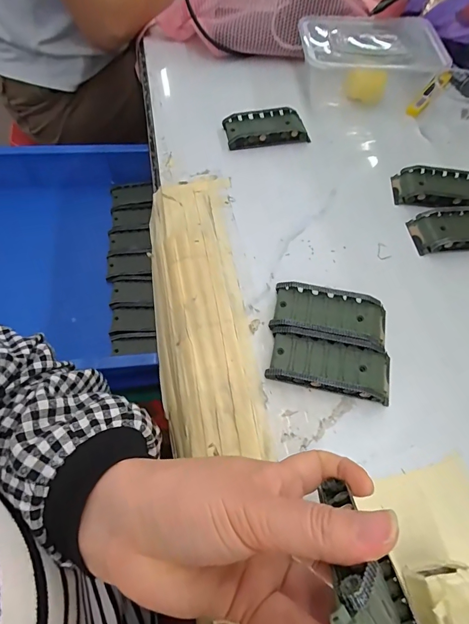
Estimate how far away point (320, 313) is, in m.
0.313
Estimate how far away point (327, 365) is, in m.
0.290
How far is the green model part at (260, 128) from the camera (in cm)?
43.8
